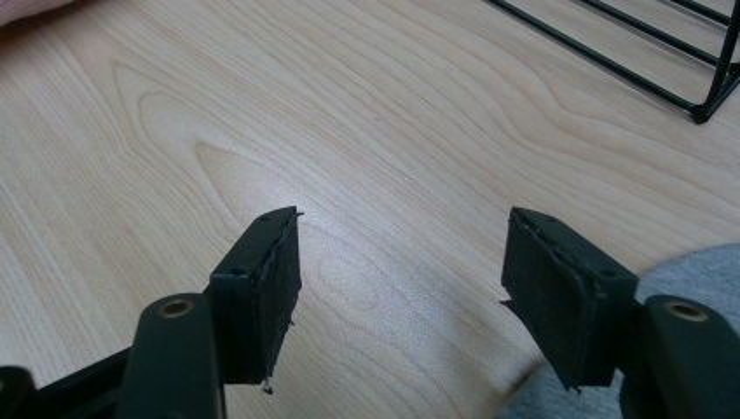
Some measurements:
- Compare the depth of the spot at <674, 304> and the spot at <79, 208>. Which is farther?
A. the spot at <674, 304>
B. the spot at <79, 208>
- B.
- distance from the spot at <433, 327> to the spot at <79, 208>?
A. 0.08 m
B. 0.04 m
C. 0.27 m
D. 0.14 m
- D.
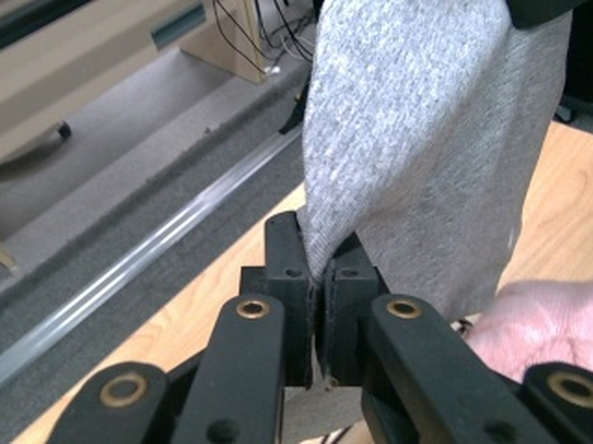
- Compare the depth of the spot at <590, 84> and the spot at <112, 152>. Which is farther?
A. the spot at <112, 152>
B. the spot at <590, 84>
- A.
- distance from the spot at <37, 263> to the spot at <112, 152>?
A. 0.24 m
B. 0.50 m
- B.
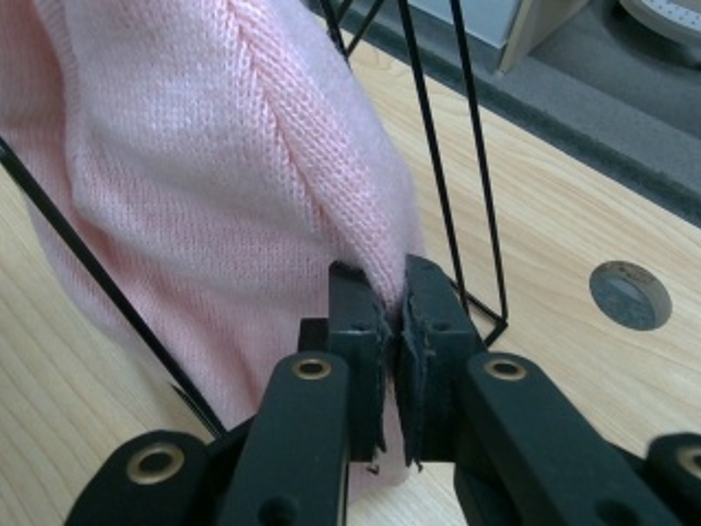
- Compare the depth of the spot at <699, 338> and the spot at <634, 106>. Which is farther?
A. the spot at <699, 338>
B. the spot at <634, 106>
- B.
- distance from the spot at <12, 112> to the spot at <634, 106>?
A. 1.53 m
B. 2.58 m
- A.
